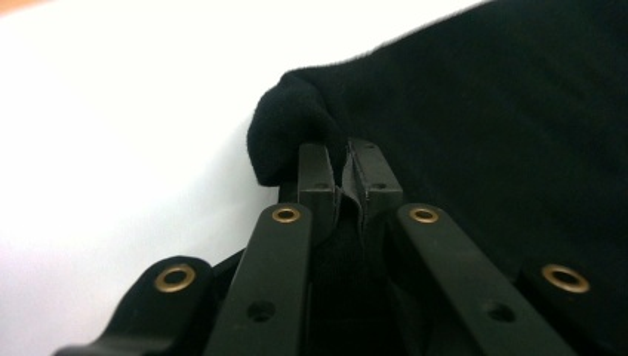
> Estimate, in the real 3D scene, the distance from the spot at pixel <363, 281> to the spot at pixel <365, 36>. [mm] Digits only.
132
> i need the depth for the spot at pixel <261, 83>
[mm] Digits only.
147
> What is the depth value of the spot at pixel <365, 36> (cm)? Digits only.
16.9
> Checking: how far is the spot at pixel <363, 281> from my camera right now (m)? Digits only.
0.085
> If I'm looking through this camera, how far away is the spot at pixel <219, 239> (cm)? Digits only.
11.1
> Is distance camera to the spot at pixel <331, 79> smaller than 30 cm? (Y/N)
Y.
